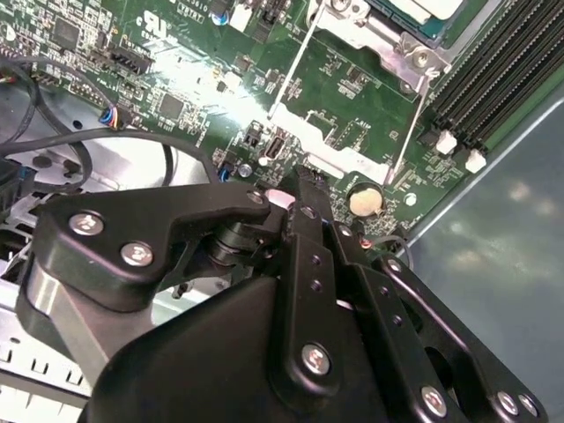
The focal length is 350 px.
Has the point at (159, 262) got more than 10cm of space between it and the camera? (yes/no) no
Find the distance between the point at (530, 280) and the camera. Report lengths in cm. 22cm.
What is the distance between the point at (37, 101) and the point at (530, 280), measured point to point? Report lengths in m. They're about 0.31m apart.
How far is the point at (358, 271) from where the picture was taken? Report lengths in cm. Somewhere near 10cm.
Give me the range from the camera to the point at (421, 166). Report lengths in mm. Its depth is about 200mm.
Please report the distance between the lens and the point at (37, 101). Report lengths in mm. I'd say 185mm.
